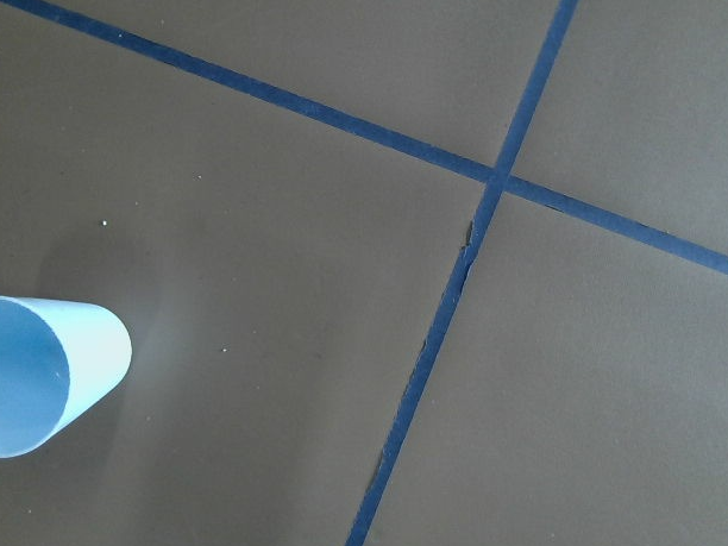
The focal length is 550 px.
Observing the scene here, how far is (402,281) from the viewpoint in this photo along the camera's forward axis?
328mm

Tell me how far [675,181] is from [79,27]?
367 mm

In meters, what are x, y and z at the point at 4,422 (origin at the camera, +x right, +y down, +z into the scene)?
(-0.182, 0.076, 0.278)

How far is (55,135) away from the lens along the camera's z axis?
0.336 meters

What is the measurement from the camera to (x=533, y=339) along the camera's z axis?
32.5 cm

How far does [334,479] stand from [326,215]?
0.159 meters

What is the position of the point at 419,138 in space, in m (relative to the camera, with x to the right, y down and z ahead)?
(0.033, -0.080, 0.326)

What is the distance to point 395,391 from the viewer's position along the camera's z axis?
329 mm

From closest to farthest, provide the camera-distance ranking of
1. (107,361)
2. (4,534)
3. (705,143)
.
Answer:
(107,361), (705,143), (4,534)

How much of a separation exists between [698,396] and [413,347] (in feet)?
0.557

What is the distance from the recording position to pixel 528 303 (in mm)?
325

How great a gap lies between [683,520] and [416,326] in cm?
19.5

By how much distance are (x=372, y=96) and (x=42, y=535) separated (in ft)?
1.109

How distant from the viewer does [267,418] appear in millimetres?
333

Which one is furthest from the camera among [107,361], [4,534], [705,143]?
[4,534]

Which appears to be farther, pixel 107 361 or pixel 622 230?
pixel 622 230

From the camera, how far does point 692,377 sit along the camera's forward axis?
32.2cm

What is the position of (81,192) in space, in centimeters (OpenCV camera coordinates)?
(-17.2, -4.9, 33.6)

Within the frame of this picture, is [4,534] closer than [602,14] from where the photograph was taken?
No

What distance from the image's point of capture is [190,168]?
332 millimetres

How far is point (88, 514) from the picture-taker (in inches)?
13.35
